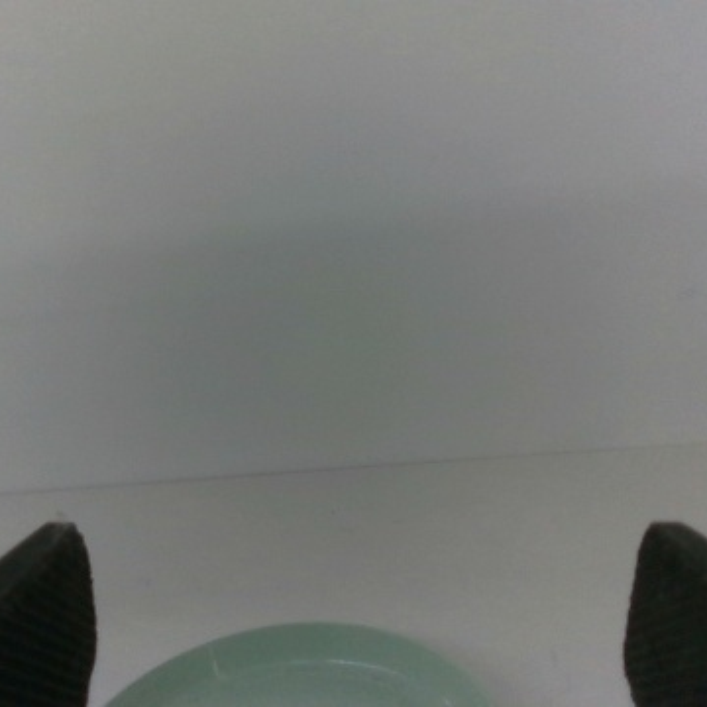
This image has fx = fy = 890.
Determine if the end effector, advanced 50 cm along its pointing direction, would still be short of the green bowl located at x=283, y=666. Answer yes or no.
no
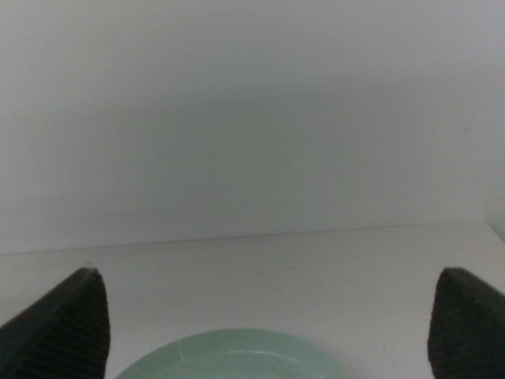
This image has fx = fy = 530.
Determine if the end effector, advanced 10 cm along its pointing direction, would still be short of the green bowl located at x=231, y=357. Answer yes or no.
yes
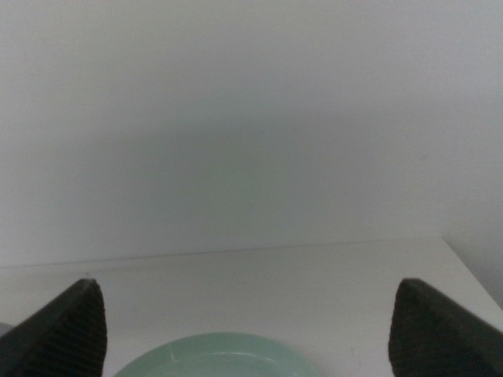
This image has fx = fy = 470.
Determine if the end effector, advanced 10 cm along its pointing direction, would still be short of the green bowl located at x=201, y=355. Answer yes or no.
yes
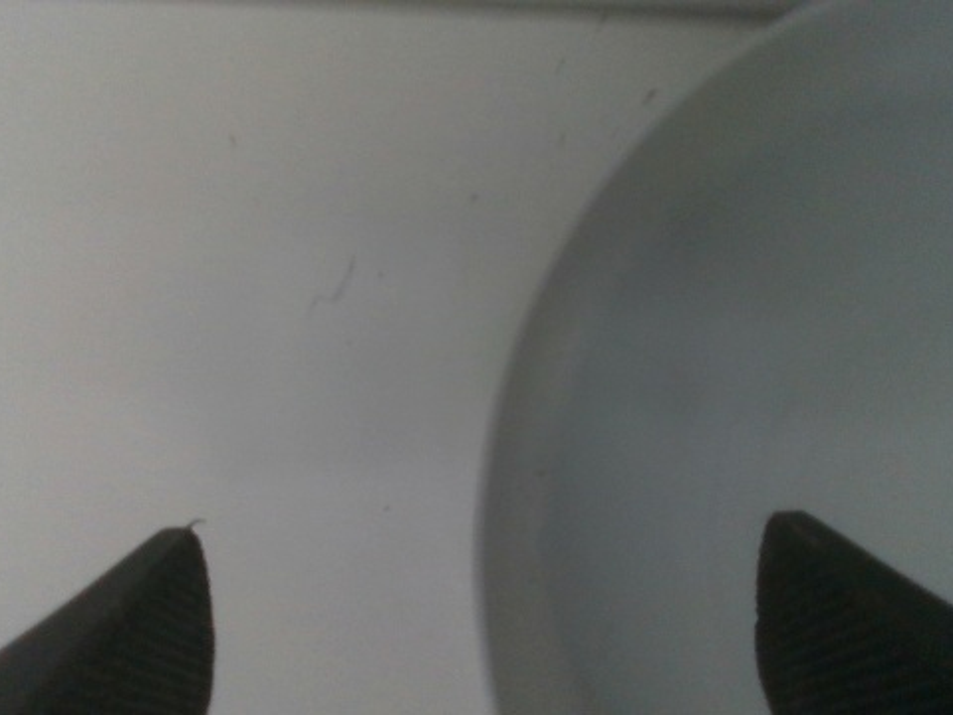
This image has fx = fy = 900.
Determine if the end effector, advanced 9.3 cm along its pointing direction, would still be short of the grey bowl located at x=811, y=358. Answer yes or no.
no
